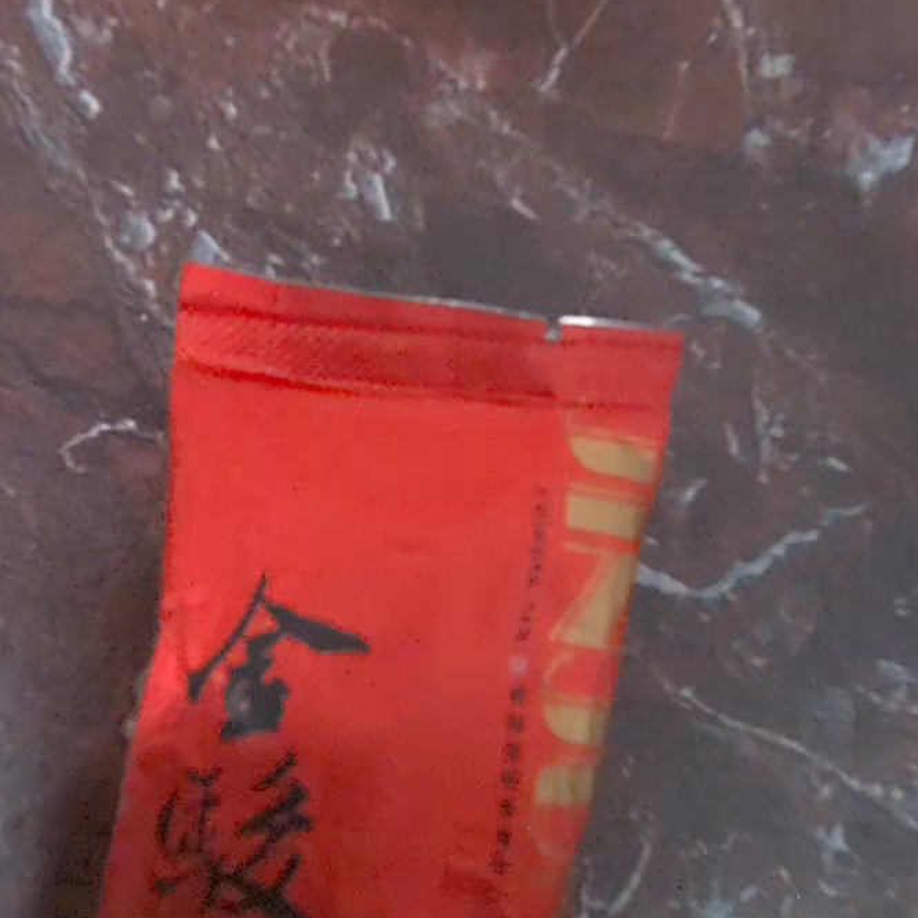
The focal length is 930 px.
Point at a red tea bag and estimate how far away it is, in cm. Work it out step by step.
Location: (320, 459)
Edge pixels: (129, 757), (583, 820)
Size in pixels = sqrt((583 - 129)^2 + (820 - 757)^2) = 458 px
True size: about 4.7 cm
Distance from the camera = focal length * true size / size in pixels = 930 * 4.7 / 458 = 9.5 cm
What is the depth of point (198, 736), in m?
0.091
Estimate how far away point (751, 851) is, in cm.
12.4
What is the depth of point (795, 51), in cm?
12.5
